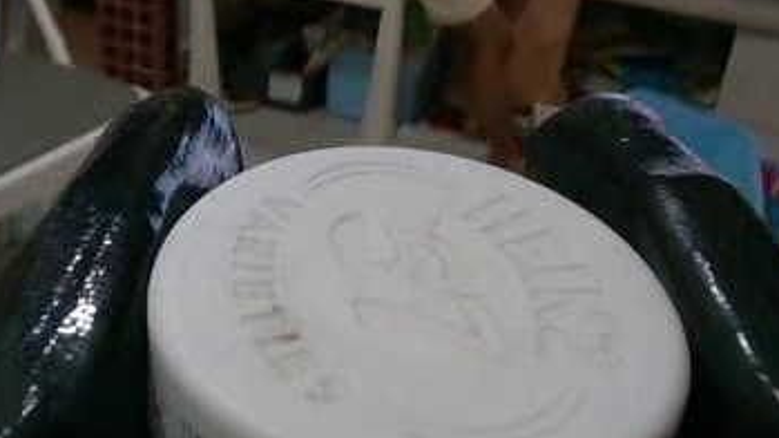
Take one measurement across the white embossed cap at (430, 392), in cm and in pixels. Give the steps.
Real span ~ 3.4 cm
Endpoints: (155, 392), (686, 392)
Span in the image = 686 - 155 = 531 px
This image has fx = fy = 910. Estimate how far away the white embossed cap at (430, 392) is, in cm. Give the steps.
Depth = focal length * real span / span in the image = 910 * 3.4 / 531 = 5.8 cm
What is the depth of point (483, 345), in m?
0.060
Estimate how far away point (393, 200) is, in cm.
7.2
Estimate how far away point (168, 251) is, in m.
0.067
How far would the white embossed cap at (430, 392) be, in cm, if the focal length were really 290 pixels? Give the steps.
Depth = focal length * real span / span in the image = 290 * 3.4 / 531 = 1.9 cm
